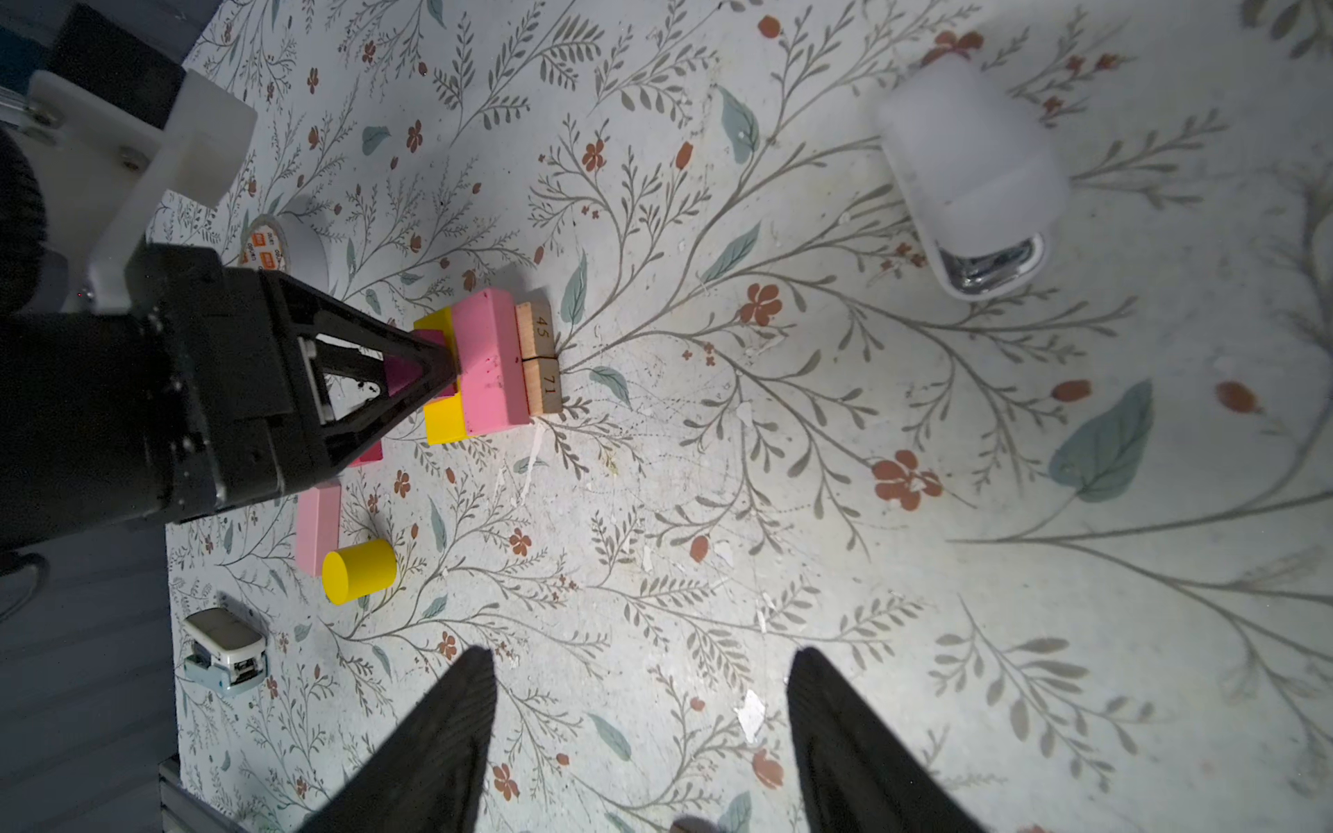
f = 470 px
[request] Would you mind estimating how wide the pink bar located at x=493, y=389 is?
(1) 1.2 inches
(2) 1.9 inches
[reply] (1) 1.2 inches
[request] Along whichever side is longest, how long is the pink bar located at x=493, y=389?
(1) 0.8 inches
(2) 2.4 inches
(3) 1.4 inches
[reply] (2) 2.4 inches
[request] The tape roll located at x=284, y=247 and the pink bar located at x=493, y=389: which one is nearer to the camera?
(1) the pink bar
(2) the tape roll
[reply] (1) the pink bar
